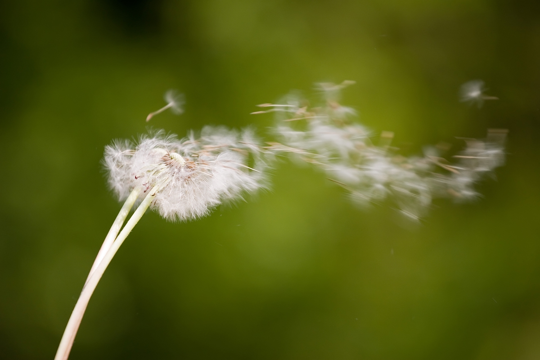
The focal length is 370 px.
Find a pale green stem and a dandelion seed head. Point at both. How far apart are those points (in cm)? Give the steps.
Pale green stem: at (114, 229), depth ≈ 10.6 cm
Dandelion seed head: at (186, 170), depth ≈ 11.9 cm
Difference across the image ≈ 2.4 cm
Depth difference = 11.9 - 10.6 = 1.3 cm
Total distance = √(difference across the image² + depth difference²) = √(2.4² + 1.3²) = 2.7 cm
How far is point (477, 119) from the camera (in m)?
0.178
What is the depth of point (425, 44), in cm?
17.8
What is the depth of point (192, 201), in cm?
12.1
